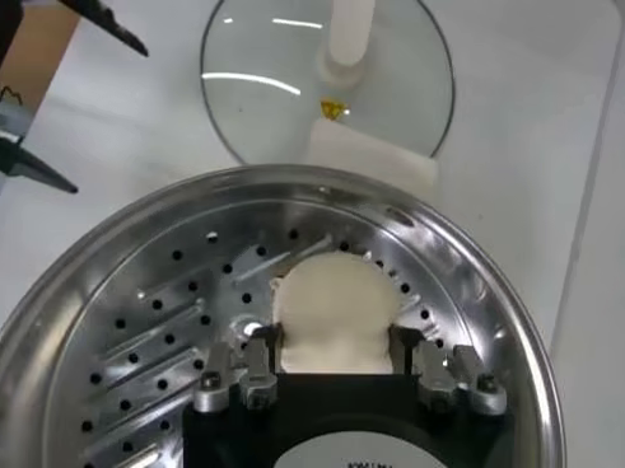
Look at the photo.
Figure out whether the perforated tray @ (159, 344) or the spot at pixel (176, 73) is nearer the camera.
perforated tray @ (159, 344)
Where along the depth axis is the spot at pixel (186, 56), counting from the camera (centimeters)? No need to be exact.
45
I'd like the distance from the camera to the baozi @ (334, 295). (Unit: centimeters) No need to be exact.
23
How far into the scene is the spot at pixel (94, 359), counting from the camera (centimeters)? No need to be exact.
26
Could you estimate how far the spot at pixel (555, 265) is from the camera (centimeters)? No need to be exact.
48
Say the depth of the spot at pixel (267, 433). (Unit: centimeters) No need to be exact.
13
